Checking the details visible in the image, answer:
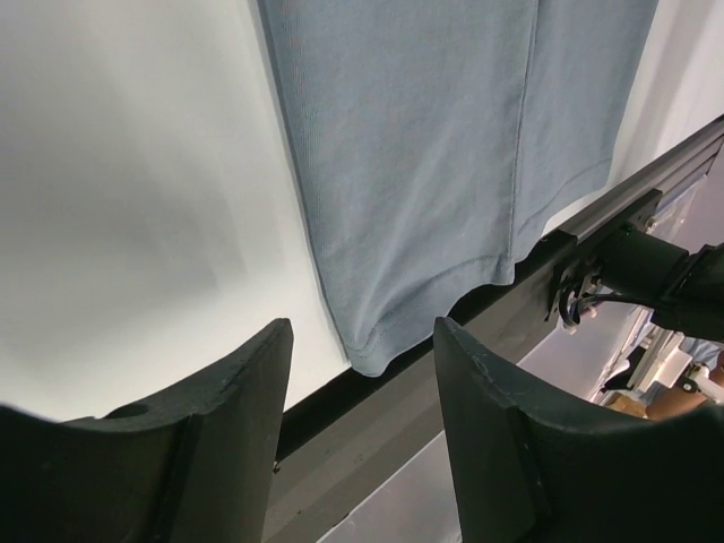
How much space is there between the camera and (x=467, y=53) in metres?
0.18

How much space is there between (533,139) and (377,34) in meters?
0.13

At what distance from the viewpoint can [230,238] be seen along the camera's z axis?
15.0cm

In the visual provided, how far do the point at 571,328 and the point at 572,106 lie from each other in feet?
1.05

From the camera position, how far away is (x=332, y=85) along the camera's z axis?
145mm

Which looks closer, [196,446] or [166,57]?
[196,446]

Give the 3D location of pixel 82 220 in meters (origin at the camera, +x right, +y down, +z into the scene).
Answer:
(-0.075, -0.015, 0.116)

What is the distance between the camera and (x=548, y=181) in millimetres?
275

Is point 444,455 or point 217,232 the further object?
point 444,455

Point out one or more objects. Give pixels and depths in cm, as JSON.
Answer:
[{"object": "grey t-shirt", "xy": [430, 147], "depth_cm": 19.1}]

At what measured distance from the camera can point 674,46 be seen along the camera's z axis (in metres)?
0.33

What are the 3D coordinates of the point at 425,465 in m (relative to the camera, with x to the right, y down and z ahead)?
(0.055, 0.174, 0.403)

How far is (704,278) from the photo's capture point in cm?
36.4

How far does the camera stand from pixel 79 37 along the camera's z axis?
9.8 centimetres

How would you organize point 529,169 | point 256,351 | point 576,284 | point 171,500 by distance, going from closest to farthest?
point 171,500, point 256,351, point 529,169, point 576,284

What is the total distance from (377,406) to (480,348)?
0.19 m

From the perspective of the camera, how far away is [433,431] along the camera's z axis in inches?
14.57

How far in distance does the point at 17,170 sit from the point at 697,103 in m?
0.55
